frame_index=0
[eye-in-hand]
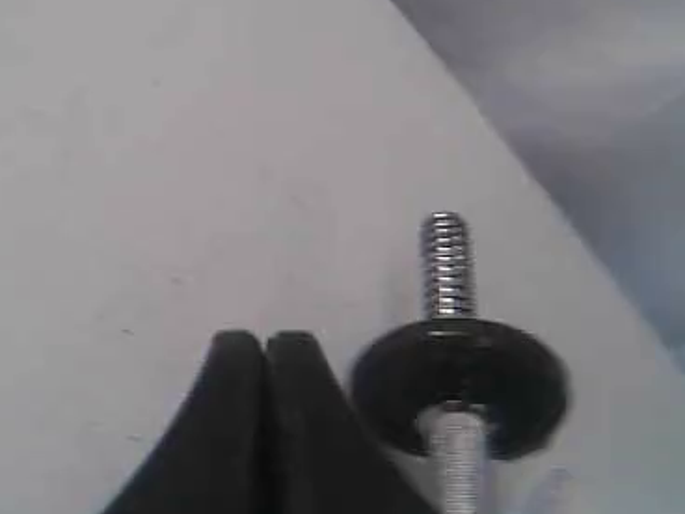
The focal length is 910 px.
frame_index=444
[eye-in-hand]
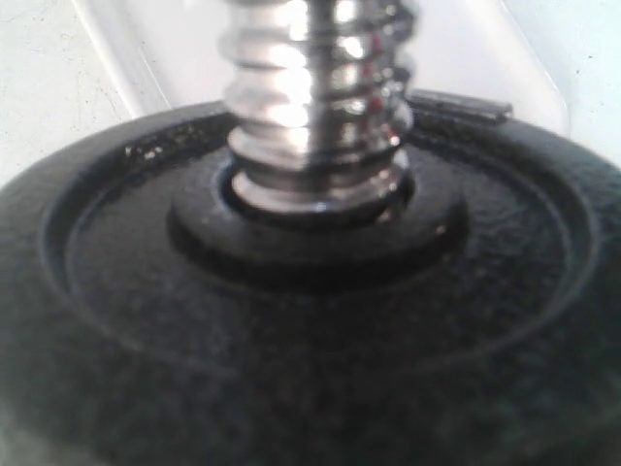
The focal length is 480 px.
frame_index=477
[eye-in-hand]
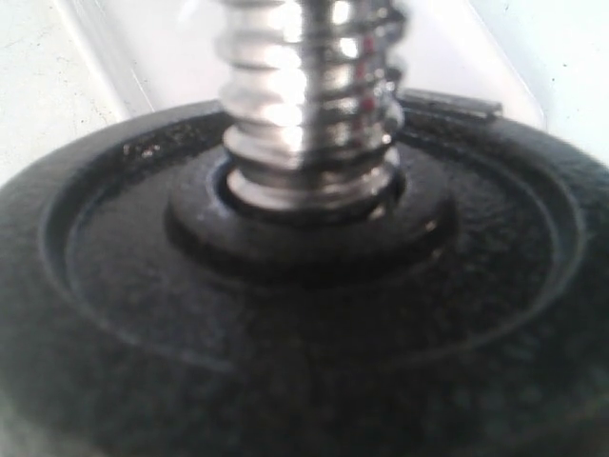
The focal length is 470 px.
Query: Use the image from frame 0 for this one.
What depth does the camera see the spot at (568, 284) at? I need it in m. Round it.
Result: 0.76
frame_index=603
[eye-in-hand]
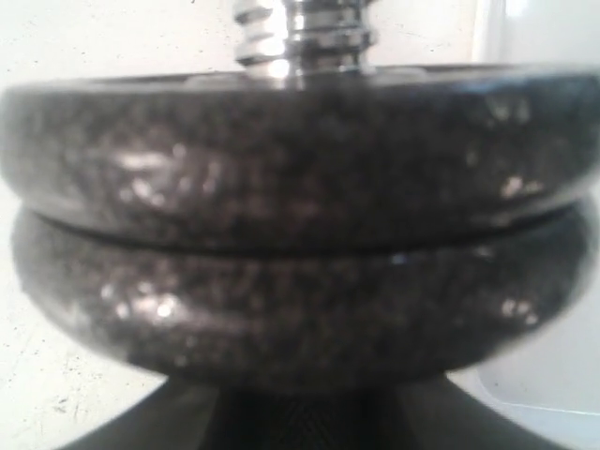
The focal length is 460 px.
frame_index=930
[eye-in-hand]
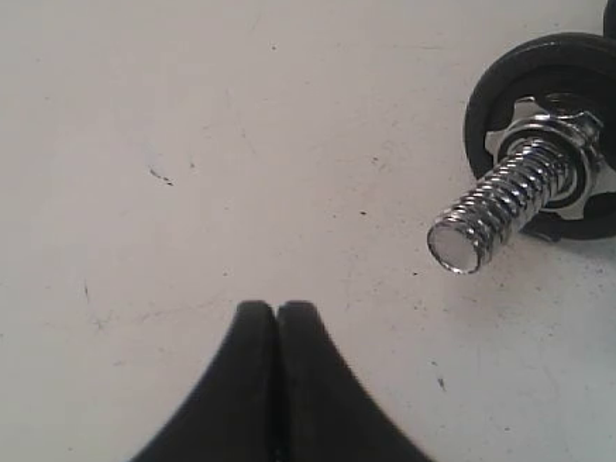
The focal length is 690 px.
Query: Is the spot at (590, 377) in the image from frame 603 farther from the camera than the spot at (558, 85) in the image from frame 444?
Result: No
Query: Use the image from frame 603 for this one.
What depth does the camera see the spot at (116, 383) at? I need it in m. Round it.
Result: 0.19
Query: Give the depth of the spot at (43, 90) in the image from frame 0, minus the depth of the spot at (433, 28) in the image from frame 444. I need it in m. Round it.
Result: 0.07
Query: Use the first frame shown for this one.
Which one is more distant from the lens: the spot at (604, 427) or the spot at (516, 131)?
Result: spot at (516, 131)
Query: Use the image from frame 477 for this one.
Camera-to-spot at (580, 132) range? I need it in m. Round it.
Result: 0.25
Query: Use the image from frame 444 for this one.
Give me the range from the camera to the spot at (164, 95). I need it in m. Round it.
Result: 0.24
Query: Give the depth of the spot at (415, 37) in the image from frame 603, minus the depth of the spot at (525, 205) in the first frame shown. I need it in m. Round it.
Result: -0.52
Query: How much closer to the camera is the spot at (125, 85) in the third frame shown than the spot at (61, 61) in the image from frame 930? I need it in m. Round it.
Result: 0.08
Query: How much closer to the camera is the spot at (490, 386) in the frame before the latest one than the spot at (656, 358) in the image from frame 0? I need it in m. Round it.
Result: 0.65
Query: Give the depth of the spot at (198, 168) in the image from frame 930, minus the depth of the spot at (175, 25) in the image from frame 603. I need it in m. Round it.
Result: 0.06
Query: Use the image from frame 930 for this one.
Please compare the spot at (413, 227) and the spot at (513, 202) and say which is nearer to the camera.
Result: spot at (513, 202)
